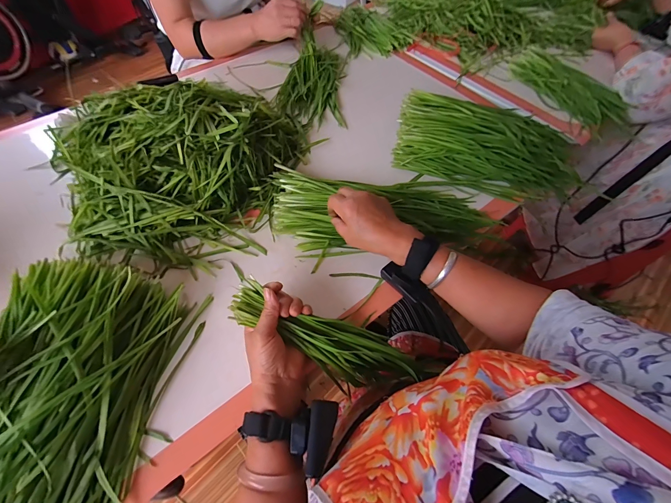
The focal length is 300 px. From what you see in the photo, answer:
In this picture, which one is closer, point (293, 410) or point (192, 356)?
point (293, 410)

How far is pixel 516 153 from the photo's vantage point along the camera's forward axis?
1.791ft

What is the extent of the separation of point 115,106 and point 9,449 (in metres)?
0.480

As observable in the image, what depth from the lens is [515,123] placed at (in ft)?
1.773

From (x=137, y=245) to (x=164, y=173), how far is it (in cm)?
12.5

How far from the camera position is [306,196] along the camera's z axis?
49.7 cm

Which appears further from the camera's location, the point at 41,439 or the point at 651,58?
the point at 651,58

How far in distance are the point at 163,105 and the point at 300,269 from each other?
0.356m

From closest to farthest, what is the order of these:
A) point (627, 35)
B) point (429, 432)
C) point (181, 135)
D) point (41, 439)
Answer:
1. point (429, 432)
2. point (41, 439)
3. point (181, 135)
4. point (627, 35)

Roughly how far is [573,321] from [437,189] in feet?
1.044

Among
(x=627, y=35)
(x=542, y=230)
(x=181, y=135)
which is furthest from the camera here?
(x=542, y=230)

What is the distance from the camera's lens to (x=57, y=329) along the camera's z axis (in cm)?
34.1

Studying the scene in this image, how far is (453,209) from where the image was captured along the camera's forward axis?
0.513 m

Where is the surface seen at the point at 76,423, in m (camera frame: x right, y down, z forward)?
(-0.278, 0.184, 0.320)

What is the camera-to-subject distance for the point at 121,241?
0.484 metres

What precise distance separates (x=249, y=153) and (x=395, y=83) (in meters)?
0.437

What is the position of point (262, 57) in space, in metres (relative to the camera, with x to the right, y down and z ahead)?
(-0.198, -0.525, 0.807)

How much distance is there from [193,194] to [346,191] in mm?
257

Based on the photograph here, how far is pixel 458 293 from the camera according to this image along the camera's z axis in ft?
1.236

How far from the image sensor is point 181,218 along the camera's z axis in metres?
0.477

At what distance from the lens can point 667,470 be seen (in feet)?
0.507

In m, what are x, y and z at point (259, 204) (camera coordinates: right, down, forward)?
(-0.136, -0.085, 0.534)

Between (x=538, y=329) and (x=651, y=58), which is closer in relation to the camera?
(x=538, y=329)
